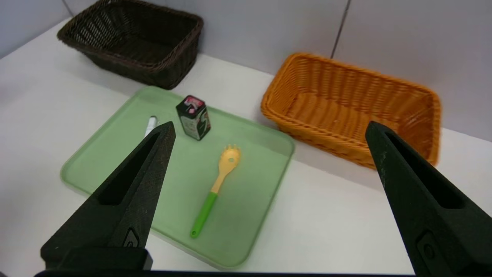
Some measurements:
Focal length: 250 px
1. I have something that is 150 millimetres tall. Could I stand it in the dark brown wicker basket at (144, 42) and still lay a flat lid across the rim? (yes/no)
no
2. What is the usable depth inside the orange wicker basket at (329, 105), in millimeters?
around 82 millimetres
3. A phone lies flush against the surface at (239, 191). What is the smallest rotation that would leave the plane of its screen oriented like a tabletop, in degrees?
around 0 deg
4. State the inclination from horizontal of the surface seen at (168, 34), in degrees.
around 83 deg
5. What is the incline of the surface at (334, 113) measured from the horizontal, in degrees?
around 1 deg
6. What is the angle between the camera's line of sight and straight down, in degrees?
around 35 deg
